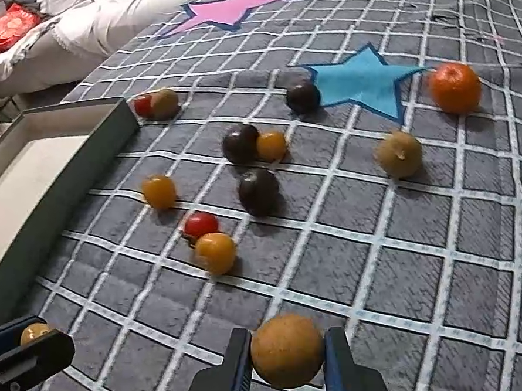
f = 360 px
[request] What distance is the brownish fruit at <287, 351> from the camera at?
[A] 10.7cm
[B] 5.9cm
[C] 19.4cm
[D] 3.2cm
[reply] A
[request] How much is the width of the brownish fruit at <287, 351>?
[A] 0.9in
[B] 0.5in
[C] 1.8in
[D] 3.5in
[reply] A
